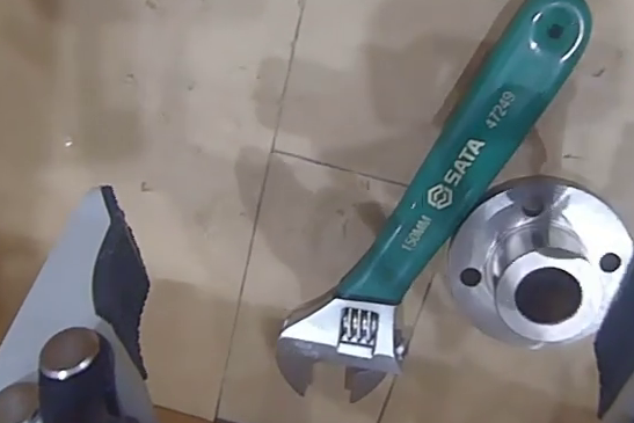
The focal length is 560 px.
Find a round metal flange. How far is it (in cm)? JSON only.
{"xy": [534, 264], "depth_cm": 15.5}
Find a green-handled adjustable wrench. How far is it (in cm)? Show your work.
Position in the image: (354, 328)
Edges: (331, 360), (590, 14)
Apparent span = sqrt((590 - 331)^2 + (360 - 14)^2) = 432 px
True span ≈ 13.2 cm
Depth = focal length * true span / apparent span = 560 * 13.2 / 432 = 17.1 cm
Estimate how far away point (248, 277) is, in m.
0.186
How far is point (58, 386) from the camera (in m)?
0.077
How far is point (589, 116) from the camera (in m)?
0.160
